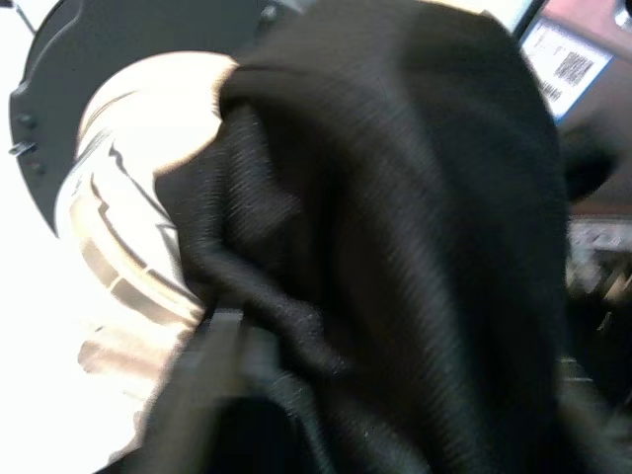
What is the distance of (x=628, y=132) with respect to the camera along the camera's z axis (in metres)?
0.265

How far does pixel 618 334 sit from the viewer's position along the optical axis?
1.074 feet

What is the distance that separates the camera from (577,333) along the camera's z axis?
350 mm
